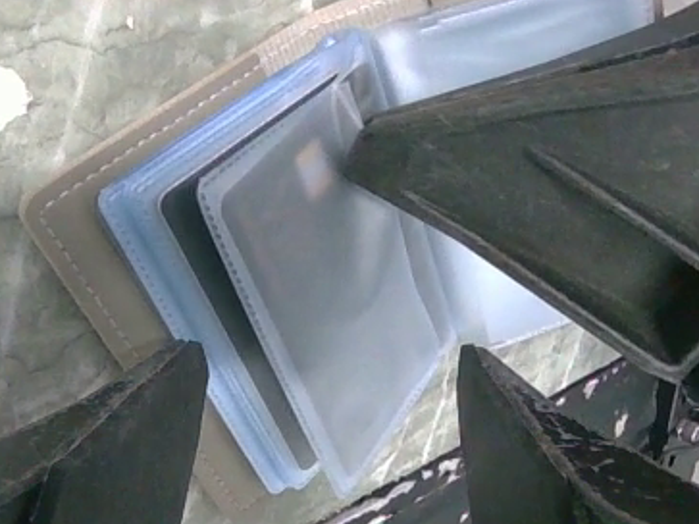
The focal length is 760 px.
From where the picture was taken, the surface at (451, 49) is about 6.9 inches away.
From where the picture was taken, the surface at (357, 249) is about 6.7 inches away.
From where the picture was taken, the surface at (143, 484) is about 4.6 inches away.
From where the picture was taken, the surface at (205, 336) is about 6.1 inches away.
From where the picture was taken, the surface at (189, 393) is about 5.6 inches away.
